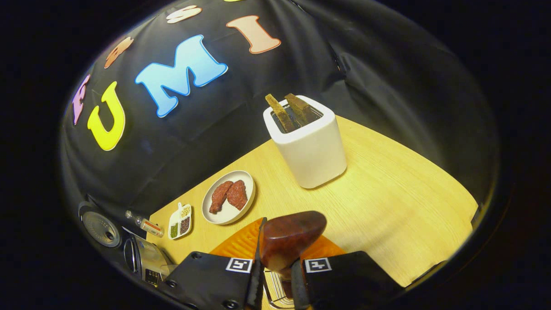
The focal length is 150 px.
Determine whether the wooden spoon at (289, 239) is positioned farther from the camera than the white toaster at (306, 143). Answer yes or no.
No.
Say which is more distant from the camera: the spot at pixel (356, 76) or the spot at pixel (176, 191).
spot at pixel (176, 191)
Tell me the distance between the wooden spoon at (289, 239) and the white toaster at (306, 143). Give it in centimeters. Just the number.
18.4
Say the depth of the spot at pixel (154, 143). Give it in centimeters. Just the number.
47.0
